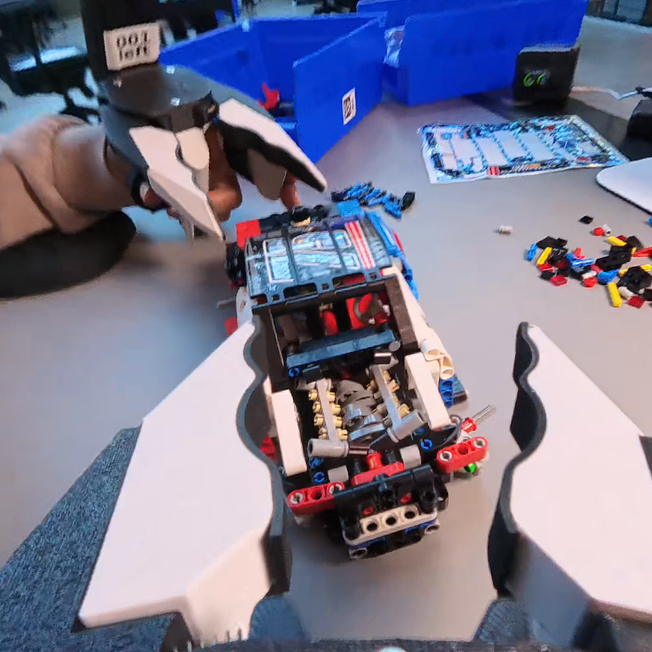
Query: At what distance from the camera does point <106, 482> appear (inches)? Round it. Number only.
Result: 3
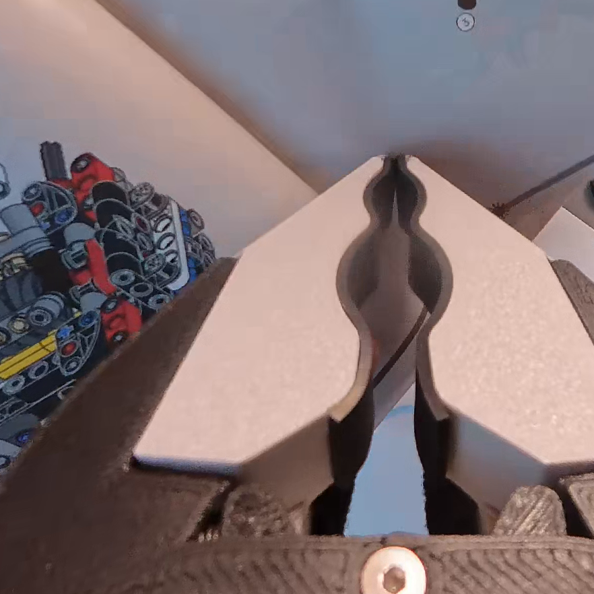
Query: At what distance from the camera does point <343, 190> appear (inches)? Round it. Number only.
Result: 4
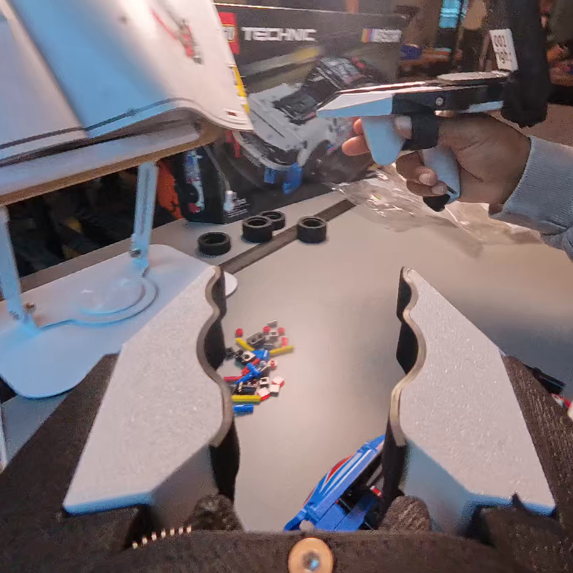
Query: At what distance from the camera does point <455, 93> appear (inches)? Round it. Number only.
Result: 11
